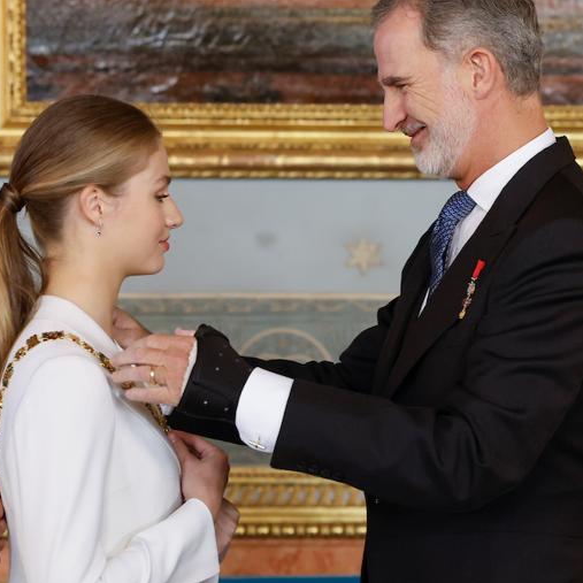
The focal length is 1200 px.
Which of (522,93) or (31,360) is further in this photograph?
(522,93)

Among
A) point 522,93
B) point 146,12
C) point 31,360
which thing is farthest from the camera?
point 146,12

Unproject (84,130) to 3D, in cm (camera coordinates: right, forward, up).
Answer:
(-38, 220, 29)

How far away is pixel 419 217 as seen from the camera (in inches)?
162

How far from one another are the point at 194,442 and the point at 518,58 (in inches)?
38.9

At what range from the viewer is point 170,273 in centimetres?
410

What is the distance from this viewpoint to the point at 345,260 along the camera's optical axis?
414cm

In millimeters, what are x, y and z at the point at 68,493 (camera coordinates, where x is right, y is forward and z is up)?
(-353, 1909, -320)

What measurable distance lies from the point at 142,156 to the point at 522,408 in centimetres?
83

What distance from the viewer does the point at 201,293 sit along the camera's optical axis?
408 centimetres

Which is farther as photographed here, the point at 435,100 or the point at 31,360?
the point at 435,100

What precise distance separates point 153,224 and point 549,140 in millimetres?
806

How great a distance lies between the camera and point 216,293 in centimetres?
409

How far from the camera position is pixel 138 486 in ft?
6.92

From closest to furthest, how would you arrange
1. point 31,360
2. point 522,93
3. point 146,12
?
point 31,360 → point 522,93 → point 146,12

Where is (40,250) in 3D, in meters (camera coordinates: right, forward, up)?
(-0.49, 2.34, 0.08)

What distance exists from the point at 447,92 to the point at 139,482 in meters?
0.97

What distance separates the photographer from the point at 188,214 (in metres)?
4.07

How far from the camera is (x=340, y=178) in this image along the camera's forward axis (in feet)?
13.4

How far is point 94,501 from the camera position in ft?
6.34

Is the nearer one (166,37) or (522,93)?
(522,93)

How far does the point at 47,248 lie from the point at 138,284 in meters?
1.82

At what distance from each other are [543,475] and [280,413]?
1.63 ft
